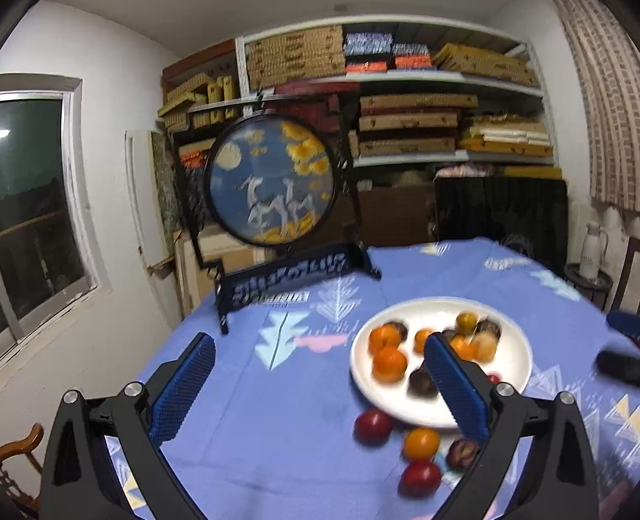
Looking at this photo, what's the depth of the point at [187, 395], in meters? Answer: In this image, the depth of the point at [187, 395] is roughly 0.079 m.
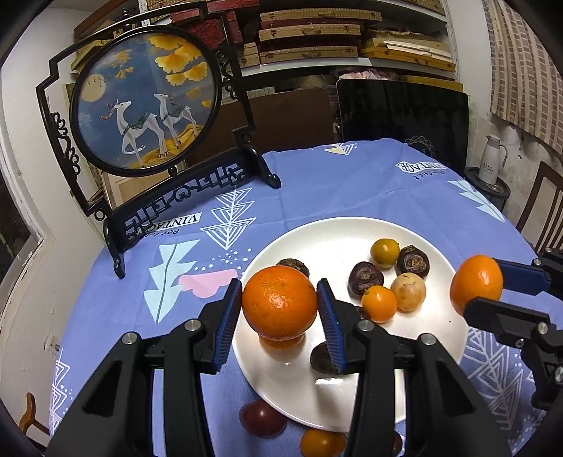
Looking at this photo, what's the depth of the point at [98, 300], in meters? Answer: In this image, the depth of the point at [98, 300] is roughly 0.281 m.
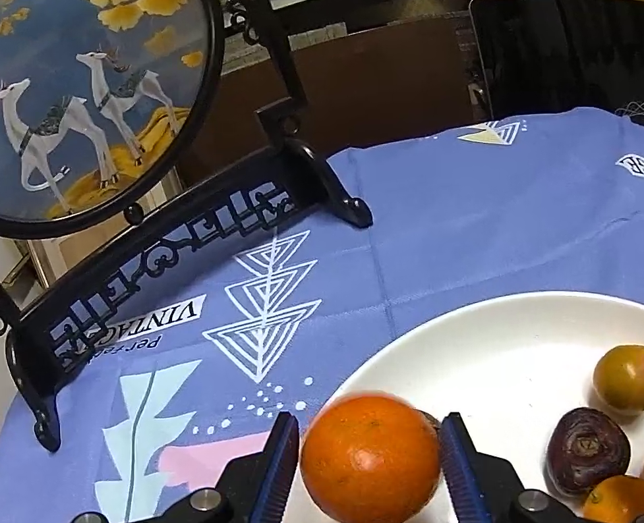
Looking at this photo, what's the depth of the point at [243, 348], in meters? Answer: In this image, the depth of the point at [243, 348] is roughly 0.303 m.
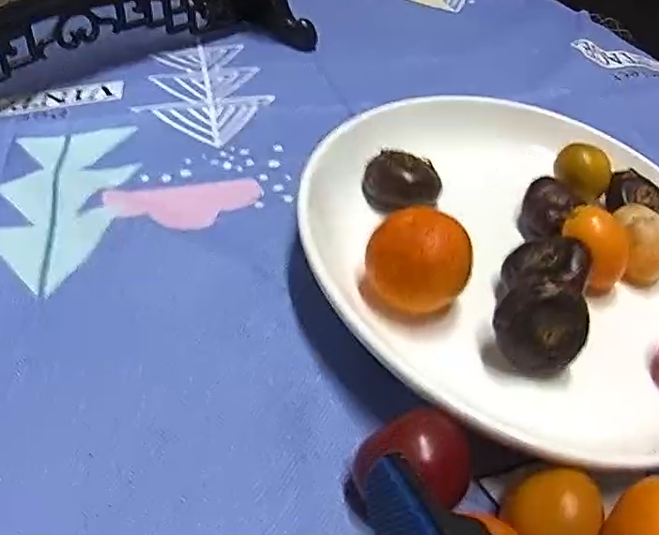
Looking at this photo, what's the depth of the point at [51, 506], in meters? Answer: In this image, the depth of the point at [51, 506] is roughly 0.177 m.
